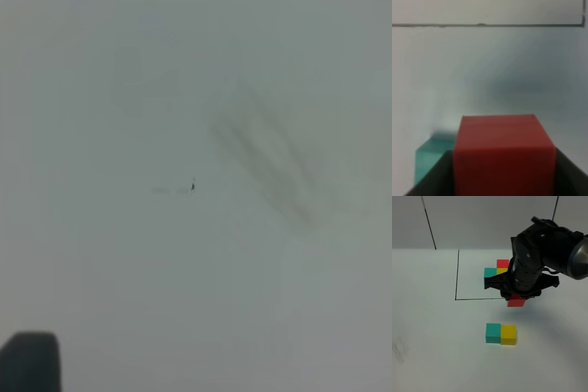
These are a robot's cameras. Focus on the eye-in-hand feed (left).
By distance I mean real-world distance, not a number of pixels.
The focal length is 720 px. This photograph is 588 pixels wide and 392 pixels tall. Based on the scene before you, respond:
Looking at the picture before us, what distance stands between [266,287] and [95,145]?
3.75 inches

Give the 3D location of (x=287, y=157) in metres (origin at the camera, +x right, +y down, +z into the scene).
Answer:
(0.040, -0.017, 0.319)

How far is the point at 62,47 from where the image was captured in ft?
1.12

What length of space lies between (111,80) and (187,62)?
3.7 centimetres

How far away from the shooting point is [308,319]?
0.951 ft

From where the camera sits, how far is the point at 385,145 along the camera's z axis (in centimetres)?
32.2

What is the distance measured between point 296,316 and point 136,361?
0.06 m

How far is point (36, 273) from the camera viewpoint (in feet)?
0.96

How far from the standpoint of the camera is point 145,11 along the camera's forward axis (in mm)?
351

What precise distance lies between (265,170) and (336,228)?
3.9cm

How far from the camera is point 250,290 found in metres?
0.29

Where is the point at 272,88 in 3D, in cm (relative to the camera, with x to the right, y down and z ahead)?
(3.6, -5.0, 33.4)

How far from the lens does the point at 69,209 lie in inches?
12.04

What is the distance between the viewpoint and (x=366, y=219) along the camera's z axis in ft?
1.01

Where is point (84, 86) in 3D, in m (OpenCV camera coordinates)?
(-0.052, -0.051, 0.331)

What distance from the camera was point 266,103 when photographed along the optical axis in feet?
1.08

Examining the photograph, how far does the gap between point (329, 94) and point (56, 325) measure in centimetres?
15.7
